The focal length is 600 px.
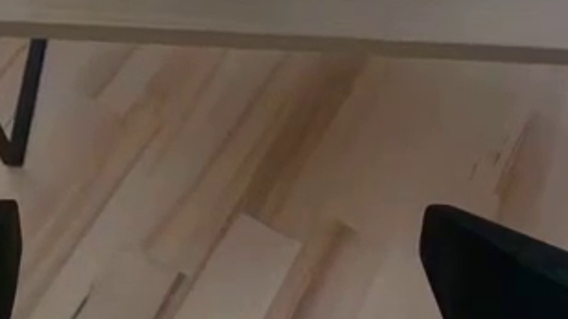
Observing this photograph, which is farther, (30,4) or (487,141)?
(487,141)

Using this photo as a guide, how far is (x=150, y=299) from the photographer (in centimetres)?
33.6

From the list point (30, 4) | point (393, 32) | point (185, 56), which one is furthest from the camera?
point (185, 56)

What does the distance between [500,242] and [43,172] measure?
31.8cm

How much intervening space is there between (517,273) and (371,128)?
1.049 feet

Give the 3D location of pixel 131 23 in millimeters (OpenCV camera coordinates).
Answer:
(-63, -57, 239)

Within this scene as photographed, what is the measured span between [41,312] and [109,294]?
0.039 metres

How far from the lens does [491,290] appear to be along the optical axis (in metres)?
0.096

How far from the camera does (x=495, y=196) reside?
40.0cm

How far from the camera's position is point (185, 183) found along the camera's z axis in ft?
1.212

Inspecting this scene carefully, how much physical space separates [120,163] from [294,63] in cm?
13.9

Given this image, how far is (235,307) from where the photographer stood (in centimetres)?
34.3

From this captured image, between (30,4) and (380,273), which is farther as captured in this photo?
(380,273)

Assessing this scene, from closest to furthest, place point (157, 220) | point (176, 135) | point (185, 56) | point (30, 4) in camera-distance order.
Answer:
point (30, 4)
point (157, 220)
point (176, 135)
point (185, 56)

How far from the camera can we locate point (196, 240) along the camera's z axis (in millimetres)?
355

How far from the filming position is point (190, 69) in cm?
40.5

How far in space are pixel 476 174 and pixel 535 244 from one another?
1.048 ft

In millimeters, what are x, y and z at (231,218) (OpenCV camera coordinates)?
(-33, 36, 364)

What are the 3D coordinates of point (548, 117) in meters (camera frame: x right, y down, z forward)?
(0.173, -0.029, 0.432)

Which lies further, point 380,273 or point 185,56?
point 185,56

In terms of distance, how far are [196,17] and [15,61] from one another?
0.205 metres

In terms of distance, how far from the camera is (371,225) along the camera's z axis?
378 mm

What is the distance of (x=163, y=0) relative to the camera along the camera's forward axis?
0.246 metres
